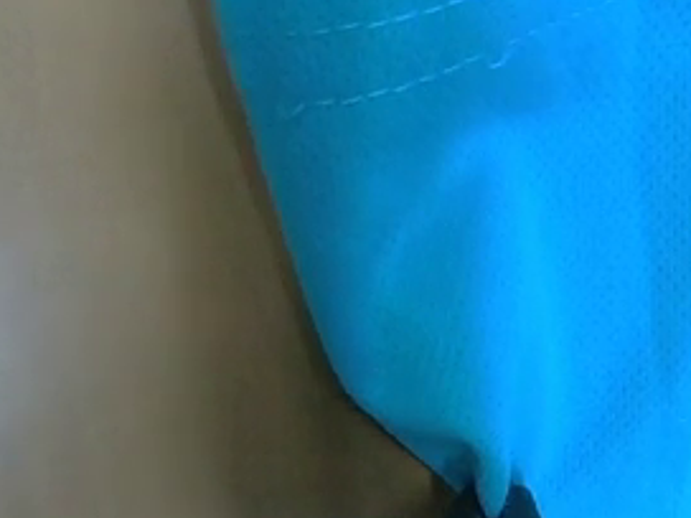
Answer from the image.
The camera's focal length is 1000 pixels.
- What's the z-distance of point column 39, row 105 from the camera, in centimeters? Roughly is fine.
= 12
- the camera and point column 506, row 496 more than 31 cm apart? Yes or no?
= no
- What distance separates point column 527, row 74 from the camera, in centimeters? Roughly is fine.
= 13
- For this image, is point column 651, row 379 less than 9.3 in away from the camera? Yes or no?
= yes
